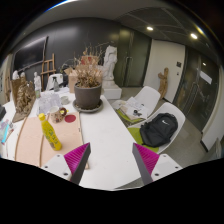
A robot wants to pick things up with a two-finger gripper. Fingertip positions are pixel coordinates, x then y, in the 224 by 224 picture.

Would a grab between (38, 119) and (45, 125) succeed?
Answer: Yes

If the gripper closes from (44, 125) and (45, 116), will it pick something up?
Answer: Yes

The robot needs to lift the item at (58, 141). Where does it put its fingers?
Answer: [[40, 126], [48, 116]]

